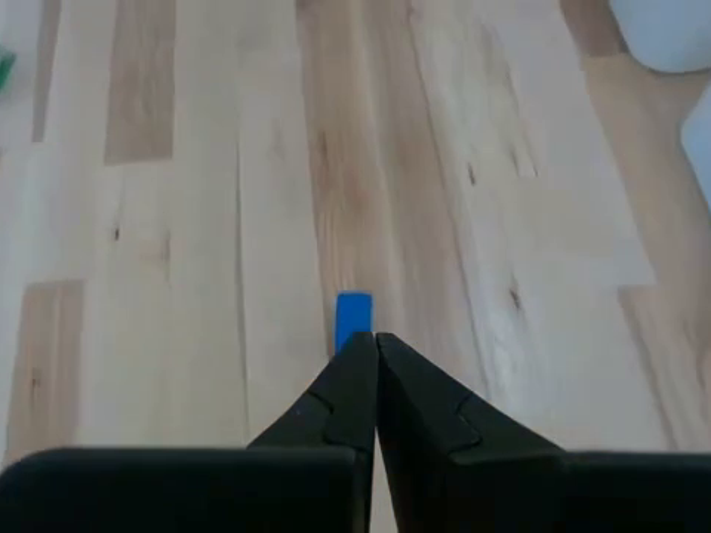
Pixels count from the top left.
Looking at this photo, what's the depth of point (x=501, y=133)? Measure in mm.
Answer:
Looks like 294 millimeters.
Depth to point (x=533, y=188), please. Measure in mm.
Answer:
Roughly 280 millimeters.
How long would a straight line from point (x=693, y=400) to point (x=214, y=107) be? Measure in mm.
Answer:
Around 314 millimeters, point to point.
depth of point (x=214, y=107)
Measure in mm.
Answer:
Depth: 311 millimeters.
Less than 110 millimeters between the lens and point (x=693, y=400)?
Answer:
nope
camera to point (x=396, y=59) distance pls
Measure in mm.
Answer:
The depth is 316 millimeters.
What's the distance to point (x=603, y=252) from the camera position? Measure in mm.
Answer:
Maybe 265 millimeters.
